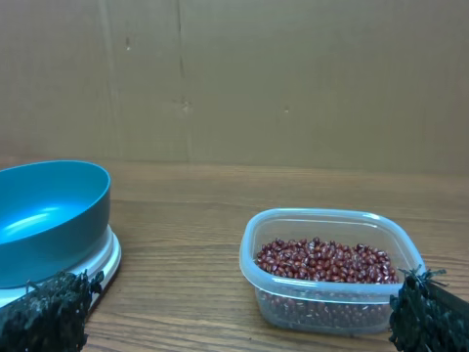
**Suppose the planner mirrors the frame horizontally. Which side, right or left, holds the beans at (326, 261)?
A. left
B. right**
A

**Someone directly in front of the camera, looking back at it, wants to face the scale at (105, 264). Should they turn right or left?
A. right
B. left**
A

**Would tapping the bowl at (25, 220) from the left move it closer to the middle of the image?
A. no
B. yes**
B

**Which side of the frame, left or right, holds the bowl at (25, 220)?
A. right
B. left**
B

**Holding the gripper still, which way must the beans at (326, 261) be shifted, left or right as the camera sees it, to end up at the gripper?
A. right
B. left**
B

